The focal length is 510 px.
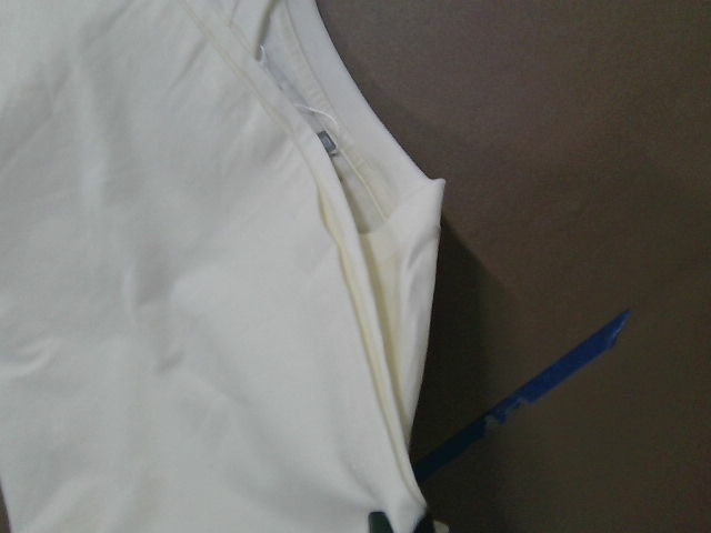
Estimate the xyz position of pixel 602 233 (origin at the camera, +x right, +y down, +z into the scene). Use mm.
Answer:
(120, -15, 251)

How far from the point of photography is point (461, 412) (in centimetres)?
27.8

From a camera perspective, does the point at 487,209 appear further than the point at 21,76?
No

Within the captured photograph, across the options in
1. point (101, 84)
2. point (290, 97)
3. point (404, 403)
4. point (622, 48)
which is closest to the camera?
point (404, 403)

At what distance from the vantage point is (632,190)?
0.246m

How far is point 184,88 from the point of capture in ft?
0.982

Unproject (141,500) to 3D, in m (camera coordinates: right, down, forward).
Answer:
(-0.125, 0.137, 0.298)

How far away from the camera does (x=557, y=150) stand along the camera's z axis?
0.253m

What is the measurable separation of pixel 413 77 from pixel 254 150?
95mm

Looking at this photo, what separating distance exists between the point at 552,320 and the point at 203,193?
204 mm

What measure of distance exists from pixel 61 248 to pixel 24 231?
3.1 cm

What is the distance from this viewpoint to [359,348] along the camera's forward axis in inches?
8.58

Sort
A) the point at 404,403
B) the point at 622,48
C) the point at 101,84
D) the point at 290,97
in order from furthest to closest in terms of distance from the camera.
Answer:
the point at 101,84, the point at 290,97, the point at 622,48, the point at 404,403

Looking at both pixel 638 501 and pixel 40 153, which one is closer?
pixel 638 501

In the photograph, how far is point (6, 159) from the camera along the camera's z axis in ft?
1.107

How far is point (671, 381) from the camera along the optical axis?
0.249 m

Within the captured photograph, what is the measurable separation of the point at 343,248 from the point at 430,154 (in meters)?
0.069

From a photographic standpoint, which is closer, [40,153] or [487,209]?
[487,209]

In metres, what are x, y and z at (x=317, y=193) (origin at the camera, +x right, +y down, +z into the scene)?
(-0.021, -0.037, 0.269)

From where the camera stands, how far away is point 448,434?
0.922ft

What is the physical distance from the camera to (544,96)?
252 millimetres

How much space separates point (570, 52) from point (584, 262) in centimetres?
10.2

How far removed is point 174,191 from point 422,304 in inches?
6.80
